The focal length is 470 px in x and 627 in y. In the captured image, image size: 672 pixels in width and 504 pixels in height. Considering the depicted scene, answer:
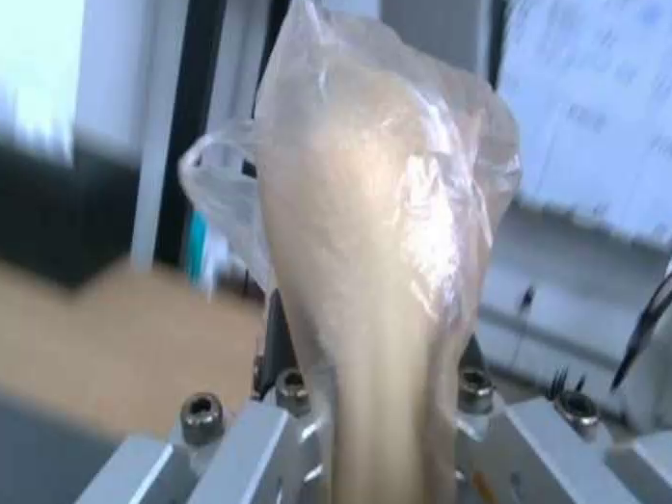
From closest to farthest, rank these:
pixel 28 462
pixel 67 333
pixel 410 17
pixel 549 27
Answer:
1. pixel 28 462
2. pixel 67 333
3. pixel 410 17
4. pixel 549 27

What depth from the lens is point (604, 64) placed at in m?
2.401

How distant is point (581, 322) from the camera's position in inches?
112.79

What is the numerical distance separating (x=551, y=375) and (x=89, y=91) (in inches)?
115.66

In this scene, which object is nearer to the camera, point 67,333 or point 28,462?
point 28,462

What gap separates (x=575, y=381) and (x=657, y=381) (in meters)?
1.301

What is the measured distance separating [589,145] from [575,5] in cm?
52.8

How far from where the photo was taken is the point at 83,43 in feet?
1.783

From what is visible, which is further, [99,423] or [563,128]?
[563,128]

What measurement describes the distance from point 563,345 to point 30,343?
3004 mm

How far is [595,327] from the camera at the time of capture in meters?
2.863

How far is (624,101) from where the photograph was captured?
2440 millimetres

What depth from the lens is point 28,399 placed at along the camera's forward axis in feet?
1.062

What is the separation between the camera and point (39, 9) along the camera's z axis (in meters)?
0.531

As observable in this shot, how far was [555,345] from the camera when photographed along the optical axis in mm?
2877

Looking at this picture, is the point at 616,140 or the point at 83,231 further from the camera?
the point at 616,140

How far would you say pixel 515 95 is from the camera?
246.0 cm

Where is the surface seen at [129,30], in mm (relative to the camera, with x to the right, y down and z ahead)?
(-282, -227, 636)

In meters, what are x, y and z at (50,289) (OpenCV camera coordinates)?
(-0.280, 0.027, 0.445)

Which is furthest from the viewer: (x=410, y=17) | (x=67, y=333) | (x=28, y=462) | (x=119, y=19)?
(x=410, y=17)

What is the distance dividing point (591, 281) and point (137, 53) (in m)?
2.809

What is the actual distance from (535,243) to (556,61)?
77.9 centimetres

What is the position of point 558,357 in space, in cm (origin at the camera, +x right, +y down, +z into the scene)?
(135.1, 48.0, 288.7)
